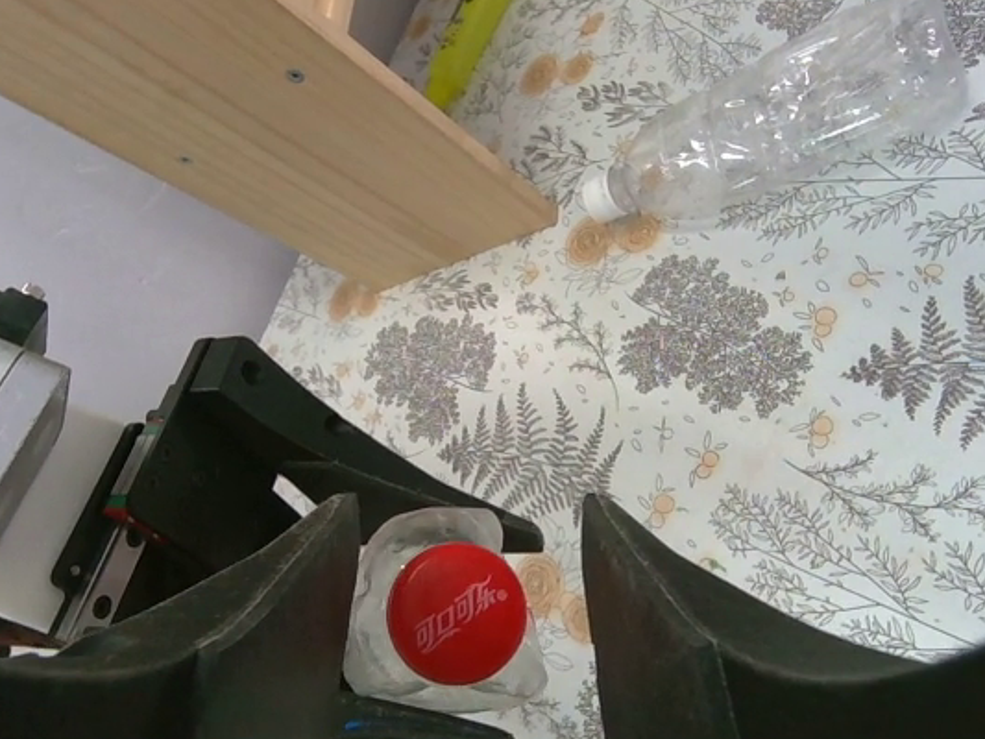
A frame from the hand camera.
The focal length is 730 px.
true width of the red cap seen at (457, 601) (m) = 0.03
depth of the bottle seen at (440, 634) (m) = 0.15
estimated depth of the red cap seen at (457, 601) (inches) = 6
